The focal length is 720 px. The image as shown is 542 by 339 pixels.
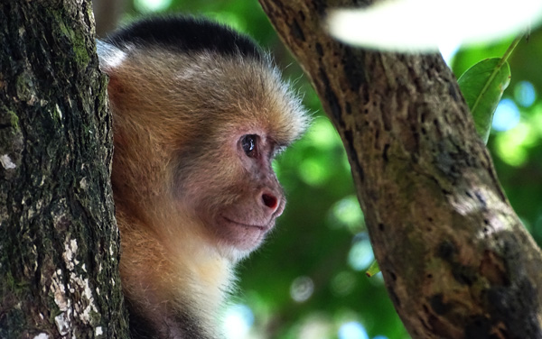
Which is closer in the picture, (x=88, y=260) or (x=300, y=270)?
(x=88, y=260)

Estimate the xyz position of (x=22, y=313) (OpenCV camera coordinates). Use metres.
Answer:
(-0.57, 0.33, 1.64)

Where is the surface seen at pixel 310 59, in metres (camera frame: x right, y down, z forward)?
(0.14, -0.38, 2.47)

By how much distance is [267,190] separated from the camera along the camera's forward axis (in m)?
3.18

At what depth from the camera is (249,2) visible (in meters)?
5.56

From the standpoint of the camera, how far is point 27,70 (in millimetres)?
1704

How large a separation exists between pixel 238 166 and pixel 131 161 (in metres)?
0.54

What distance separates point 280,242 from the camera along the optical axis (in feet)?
18.6

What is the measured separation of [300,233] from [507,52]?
10.8 ft

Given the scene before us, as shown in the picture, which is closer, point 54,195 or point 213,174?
point 54,195

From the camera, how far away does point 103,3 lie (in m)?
4.60

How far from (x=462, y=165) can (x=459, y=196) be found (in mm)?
108

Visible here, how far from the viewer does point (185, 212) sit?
3.12 meters

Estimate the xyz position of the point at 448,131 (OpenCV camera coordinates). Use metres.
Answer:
(0.59, -0.13, 2.37)

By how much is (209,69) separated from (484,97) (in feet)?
4.05

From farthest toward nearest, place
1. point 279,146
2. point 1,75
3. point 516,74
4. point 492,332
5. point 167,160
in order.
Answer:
1. point 516,74
2. point 279,146
3. point 167,160
4. point 492,332
5. point 1,75

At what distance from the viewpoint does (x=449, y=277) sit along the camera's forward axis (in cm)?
224

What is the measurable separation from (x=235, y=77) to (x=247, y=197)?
1.86ft

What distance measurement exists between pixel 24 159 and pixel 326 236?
428 centimetres

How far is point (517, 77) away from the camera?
5.13 m

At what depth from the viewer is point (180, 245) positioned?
9.96 feet

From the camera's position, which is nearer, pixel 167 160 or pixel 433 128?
pixel 433 128

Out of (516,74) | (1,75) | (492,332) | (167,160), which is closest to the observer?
(1,75)
